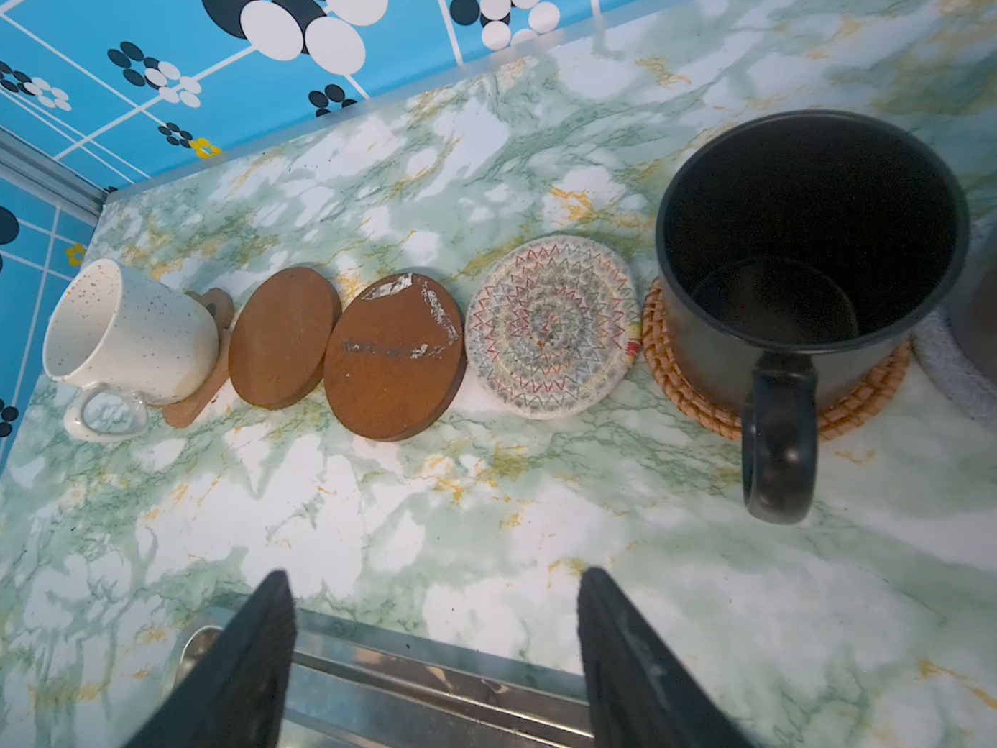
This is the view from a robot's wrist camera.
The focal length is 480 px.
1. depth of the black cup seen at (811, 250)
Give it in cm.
Around 21.7 centimetres.
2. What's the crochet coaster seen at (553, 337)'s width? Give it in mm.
100 millimetres wide.
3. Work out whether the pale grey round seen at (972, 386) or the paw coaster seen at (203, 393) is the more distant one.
I'd go with the paw coaster.
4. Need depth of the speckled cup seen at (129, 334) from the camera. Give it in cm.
Estimated at 34.1 centimetres.
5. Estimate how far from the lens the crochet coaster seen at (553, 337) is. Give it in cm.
Estimated at 27.9 centimetres.
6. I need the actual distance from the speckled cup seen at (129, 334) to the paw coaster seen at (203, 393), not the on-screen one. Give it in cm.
The distance is about 8.4 centimetres.
